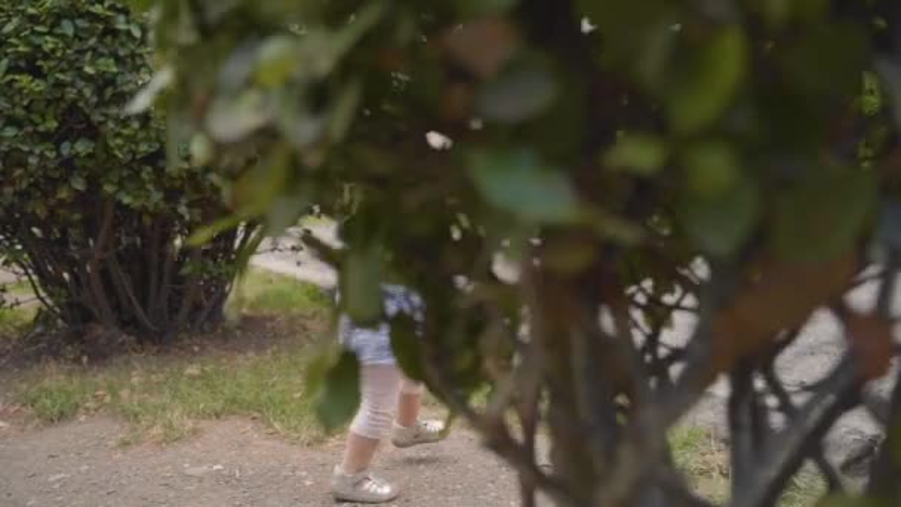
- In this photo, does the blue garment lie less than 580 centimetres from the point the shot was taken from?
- Yep
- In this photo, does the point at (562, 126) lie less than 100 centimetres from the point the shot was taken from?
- Nope
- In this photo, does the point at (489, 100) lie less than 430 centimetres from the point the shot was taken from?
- Yep
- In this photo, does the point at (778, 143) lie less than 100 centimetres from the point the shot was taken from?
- Nope
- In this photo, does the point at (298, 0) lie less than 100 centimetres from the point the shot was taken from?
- Nope
